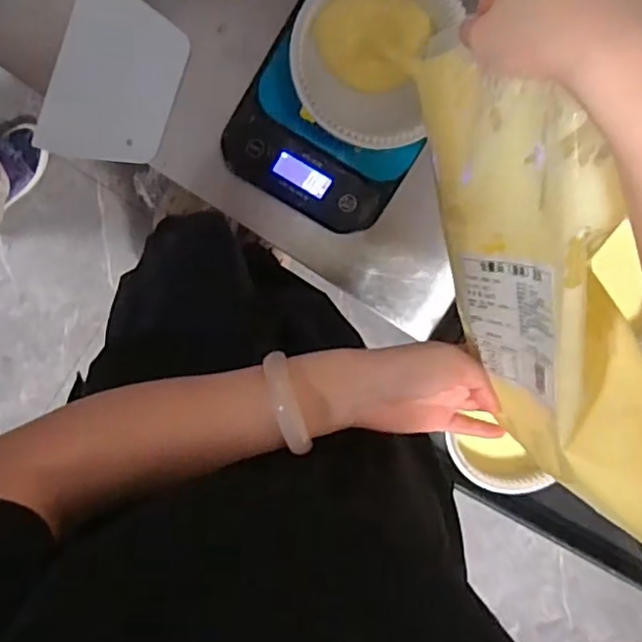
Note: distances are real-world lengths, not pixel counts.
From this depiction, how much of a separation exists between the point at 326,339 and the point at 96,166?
708 mm

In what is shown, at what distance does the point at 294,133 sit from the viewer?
52.1 centimetres

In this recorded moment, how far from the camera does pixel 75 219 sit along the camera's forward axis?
1.244 m

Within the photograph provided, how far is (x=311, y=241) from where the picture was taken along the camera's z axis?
576mm

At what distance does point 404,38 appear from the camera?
492 mm

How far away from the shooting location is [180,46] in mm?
508

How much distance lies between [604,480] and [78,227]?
1171mm

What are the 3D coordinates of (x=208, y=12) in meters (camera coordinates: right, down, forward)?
(-0.100, -0.269, 0.508)

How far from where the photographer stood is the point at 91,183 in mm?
1228

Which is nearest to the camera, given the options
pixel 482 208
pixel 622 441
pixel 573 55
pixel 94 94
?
pixel 573 55

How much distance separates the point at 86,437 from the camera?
340mm

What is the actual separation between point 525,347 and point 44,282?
3.744ft

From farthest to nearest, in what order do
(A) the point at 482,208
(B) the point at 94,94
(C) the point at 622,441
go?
(B) the point at 94,94, (A) the point at 482,208, (C) the point at 622,441

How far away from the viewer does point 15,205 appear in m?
1.193

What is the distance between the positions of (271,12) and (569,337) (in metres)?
0.386

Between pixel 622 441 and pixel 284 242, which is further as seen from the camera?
pixel 284 242

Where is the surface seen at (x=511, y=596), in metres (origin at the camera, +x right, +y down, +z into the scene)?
(0.429, 0.636, 1.603)

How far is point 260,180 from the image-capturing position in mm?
545

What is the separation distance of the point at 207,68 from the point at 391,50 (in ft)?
0.513

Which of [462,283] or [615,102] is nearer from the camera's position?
[615,102]

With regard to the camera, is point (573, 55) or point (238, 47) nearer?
point (573, 55)

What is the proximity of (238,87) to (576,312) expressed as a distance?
1.169ft

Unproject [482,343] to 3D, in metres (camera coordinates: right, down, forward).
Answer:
(0.098, 0.011, 0.417)
